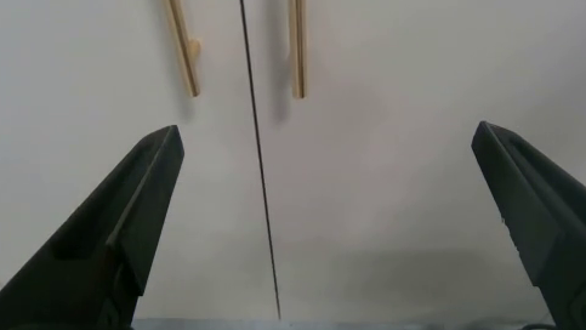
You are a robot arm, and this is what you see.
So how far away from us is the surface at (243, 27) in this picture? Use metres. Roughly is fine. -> Estimated at 0.28 metres.
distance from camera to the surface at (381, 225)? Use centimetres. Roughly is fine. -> About 44 centimetres from the camera.
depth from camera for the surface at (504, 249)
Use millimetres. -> Maybe 472 millimetres.
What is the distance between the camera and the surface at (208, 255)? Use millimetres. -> Roughly 503 millimetres.
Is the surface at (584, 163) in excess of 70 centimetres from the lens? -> no
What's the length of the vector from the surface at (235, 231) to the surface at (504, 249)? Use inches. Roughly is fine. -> 13 inches or so.
